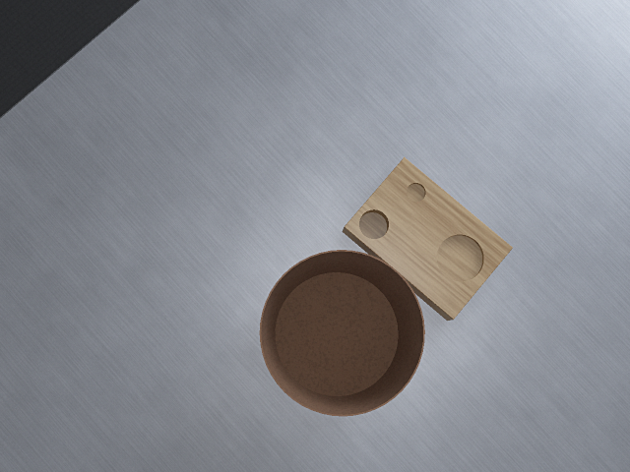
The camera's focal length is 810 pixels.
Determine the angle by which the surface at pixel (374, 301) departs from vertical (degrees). 90°
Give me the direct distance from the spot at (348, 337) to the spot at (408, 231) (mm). 101 mm
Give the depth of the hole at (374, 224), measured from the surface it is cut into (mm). 15 mm
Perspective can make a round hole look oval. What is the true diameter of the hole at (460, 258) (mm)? 39 mm
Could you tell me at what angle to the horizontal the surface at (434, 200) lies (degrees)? 0°
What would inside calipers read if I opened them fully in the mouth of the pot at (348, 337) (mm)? 117 mm
